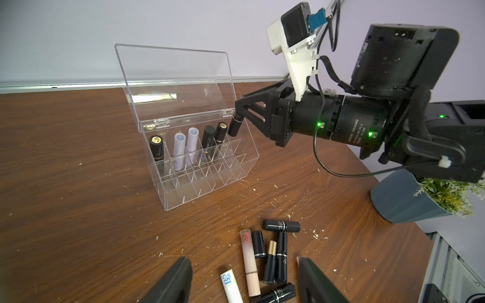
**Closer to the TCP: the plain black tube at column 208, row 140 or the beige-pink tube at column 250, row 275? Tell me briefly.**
The beige-pink tube.

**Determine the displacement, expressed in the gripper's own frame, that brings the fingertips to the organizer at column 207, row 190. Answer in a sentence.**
In the tool frame, the offset from the fingertips to the organizer at column 207, row 190 is 6.6 centimetres left, 9.6 centimetres down and 20.3 centimetres forward.

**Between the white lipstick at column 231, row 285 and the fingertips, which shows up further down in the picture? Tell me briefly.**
The white lipstick at column 231, row 285 is further down in the picture.

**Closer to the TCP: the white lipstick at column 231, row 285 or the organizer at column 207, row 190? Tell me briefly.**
The white lipstick.

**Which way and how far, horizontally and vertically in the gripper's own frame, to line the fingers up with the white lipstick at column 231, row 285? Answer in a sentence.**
The alignment correction needed for the white lipstick at column 231, row 285 in the gripper frame is 1.7 centimetres left and 16.8 centimetres down.

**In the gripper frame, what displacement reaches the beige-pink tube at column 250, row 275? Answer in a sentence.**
Shift 1.3 centimetres right, 17.4 centimetres down and 10.0 centimetres forward.

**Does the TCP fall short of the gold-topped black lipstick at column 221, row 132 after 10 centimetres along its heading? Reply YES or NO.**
YES

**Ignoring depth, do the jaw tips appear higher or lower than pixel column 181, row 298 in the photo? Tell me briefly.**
The jaw tips are higher in the photo.

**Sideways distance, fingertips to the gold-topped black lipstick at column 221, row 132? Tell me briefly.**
4.0 centimetres left, approximately.

